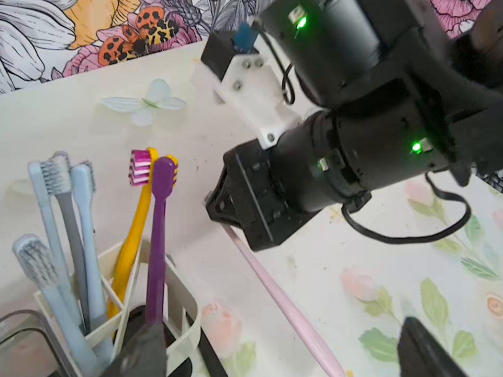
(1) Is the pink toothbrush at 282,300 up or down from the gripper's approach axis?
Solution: down
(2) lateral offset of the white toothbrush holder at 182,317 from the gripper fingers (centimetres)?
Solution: left by 8
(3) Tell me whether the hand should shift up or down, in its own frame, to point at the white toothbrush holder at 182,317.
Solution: down
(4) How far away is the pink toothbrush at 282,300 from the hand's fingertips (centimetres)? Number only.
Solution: 27
